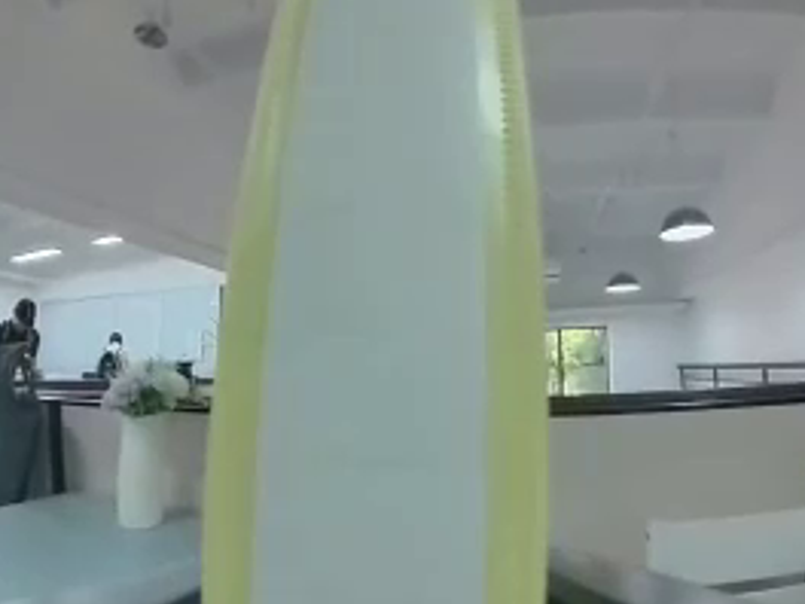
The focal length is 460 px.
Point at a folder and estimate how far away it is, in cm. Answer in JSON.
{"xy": [367, 312], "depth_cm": 6.2}
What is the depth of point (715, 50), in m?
2.962
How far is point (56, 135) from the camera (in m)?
2.722
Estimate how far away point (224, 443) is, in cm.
6.0
